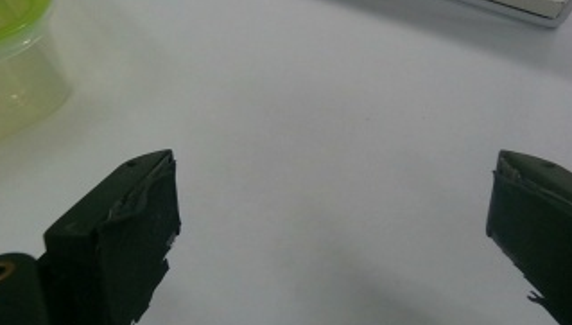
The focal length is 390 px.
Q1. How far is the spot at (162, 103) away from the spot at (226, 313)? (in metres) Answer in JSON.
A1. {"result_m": 0.101}

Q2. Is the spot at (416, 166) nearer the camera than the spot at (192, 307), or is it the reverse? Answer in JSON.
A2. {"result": "spot at (192, 307)"}

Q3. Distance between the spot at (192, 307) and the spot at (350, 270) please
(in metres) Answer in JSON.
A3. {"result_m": 0.056}

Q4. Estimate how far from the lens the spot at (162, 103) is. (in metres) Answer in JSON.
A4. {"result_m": 0.185}

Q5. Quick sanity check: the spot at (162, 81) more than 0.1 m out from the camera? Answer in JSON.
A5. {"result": true}

